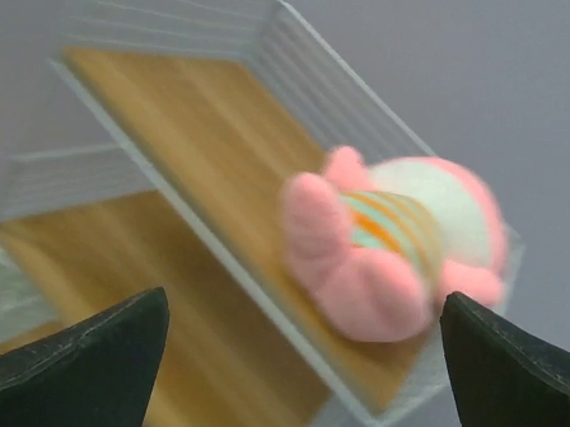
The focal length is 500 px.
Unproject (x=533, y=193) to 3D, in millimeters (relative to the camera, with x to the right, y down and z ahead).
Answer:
(260, -21, 506)

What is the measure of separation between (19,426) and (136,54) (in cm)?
33.6

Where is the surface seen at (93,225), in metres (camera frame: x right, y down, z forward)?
(-0.173, 0.011, 0.465)

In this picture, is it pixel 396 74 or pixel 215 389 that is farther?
pixel 396 74

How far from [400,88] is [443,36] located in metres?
0.062

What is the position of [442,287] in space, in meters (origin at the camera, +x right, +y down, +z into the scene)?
(0.090, 0.043, 0.281)

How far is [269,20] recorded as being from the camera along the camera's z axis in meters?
0.474

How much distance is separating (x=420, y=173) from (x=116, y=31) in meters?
0.225

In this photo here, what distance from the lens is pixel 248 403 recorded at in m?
0.424

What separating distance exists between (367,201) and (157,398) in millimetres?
229

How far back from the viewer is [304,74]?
480 mm

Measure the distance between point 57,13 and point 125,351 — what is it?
19.20 inches

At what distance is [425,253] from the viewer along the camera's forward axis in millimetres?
270

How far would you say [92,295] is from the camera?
1.347 ft

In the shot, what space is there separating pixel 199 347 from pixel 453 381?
0.336 meters

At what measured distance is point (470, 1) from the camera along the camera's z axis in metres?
0.452

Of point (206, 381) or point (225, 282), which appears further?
point (225, 282)

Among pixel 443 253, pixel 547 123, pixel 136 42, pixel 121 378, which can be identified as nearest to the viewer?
pixel 121 378

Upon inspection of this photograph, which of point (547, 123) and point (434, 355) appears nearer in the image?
point (434, 355)

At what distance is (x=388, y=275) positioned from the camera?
24.1 cm

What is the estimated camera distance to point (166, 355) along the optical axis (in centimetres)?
41.0

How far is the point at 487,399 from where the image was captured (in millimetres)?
103

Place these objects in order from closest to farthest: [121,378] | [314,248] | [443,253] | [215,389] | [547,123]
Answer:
[121,378], [314,248], [443,253], [215,389], [547,123]
